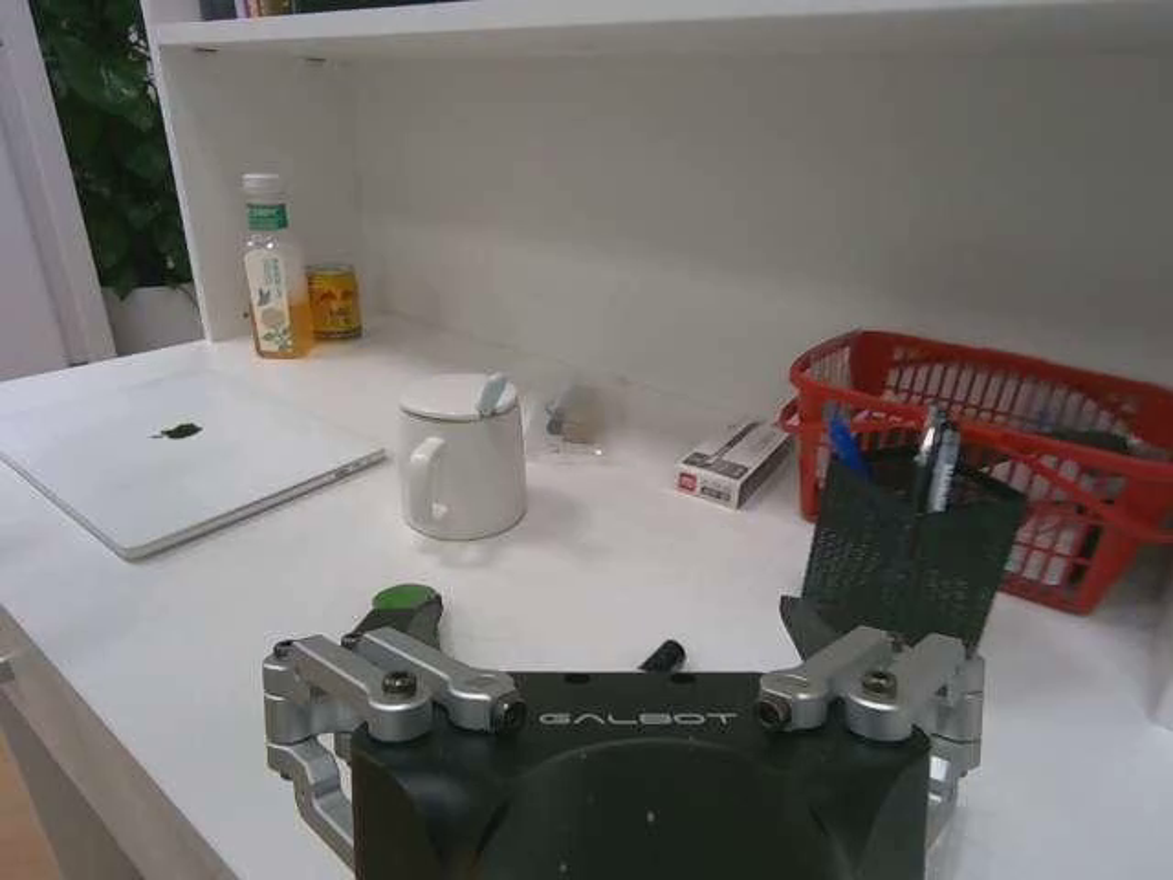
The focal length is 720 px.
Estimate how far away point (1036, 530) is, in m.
0.435
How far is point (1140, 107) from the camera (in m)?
0.465
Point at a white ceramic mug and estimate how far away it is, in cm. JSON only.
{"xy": [462, 457], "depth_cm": 47.1}
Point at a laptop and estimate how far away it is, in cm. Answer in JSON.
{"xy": [156, 462], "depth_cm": 56.0}
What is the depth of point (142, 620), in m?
0.409
